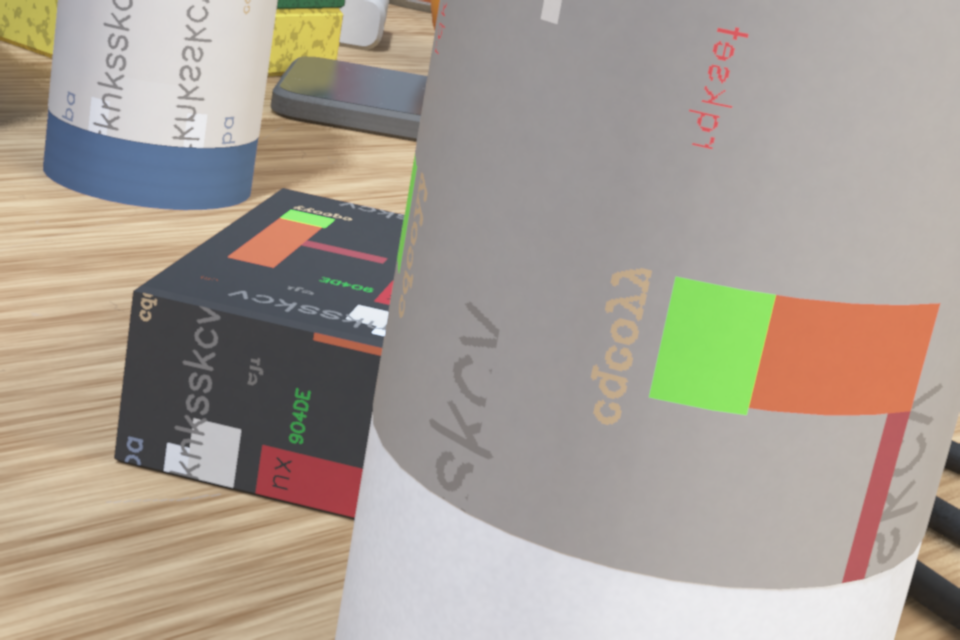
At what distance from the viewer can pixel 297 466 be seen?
241 mm

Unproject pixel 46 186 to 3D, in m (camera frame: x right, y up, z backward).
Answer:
(-0.099, 0.031, -0.378)

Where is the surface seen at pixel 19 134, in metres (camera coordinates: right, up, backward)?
(-0.116, 0.047, -0.418)

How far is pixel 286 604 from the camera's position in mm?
215

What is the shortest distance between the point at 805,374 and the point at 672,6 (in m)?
0.03

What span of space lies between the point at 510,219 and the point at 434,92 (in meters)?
0.02

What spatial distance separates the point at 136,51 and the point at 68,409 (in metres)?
0.13

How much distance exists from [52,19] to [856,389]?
1.332ft

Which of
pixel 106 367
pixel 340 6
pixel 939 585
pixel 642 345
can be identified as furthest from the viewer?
pixel 340 6

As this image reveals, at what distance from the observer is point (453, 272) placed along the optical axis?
155 mm

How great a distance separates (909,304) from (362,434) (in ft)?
0.35

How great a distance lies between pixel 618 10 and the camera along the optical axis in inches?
5.45

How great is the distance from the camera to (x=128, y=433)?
24.4 centimetres

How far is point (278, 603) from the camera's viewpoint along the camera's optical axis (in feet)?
0.71

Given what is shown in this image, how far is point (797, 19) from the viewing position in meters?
0.14

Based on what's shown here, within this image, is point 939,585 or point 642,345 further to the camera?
point 939,585

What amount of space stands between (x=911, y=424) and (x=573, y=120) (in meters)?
0.04

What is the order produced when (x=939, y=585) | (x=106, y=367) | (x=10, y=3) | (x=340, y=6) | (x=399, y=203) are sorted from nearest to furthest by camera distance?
1. (x=939, y=585)
2. (x=106, y=367)
3. (x=399, y=203)
4. (x=10, y=3)
5. (x=340, y=6)

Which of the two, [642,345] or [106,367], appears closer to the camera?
[642,345]

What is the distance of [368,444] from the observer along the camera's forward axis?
17.7 cm

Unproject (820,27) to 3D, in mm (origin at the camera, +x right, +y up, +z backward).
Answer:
(28, 24, -135)

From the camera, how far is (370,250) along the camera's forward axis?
0.903 ft

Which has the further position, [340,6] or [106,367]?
[340,6]
